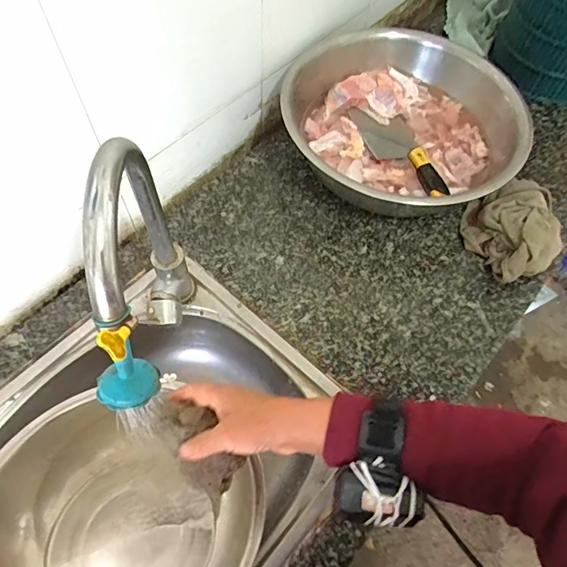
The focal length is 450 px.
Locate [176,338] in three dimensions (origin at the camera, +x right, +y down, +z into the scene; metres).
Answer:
(-0.166, 0.085, 0.694)

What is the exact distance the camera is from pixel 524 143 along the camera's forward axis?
695 mm

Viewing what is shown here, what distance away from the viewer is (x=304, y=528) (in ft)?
1.694

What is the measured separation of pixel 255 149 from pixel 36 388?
0.518 m

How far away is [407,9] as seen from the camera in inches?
40.22

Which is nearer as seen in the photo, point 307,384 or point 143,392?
point 143,392

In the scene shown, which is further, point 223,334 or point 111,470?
point 223,334

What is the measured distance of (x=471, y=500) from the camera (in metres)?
0.376

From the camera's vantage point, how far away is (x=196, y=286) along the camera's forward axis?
651mm

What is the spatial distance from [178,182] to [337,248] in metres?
0.285

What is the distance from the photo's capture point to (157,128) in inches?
25.02

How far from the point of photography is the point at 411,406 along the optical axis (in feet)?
1.259

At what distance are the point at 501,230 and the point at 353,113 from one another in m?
0.330

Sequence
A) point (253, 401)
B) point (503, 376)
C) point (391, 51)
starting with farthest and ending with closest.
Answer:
point (503, 376) → point (391, 51) → point (253, 401)

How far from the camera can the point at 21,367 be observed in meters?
0.598

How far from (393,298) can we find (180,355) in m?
0.336

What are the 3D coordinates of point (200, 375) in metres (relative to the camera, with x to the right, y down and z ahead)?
(-0.130, 0.145, 0.704)

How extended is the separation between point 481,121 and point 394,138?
15.3cm

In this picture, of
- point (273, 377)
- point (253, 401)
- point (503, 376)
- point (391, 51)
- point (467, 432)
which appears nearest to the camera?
point (467, 432)

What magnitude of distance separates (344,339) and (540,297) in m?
1.187

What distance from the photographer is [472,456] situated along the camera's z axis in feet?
1.173

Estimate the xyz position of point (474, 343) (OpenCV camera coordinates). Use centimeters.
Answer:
(27.2, 8.6, 63.9)

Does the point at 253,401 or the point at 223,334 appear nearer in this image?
the point at 253,401
